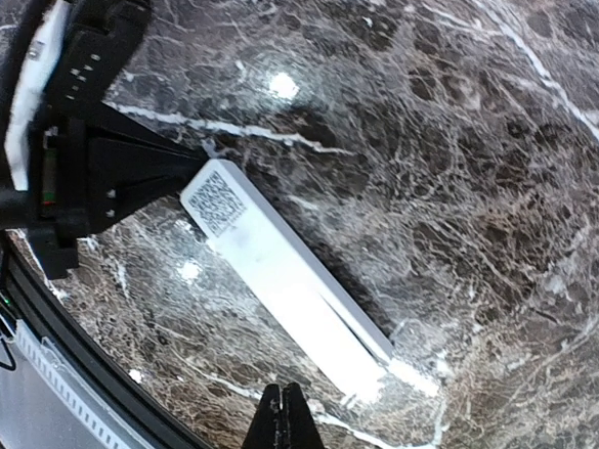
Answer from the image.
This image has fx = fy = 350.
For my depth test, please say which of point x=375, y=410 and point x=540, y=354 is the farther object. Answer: Point x=375, y=410
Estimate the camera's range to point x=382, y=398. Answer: 19.4 cm
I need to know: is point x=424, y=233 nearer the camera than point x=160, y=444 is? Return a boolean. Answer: True
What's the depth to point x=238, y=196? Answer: 18.3 cm
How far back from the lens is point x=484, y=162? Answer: 16.5 cm
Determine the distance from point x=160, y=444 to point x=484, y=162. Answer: 33.3 cm
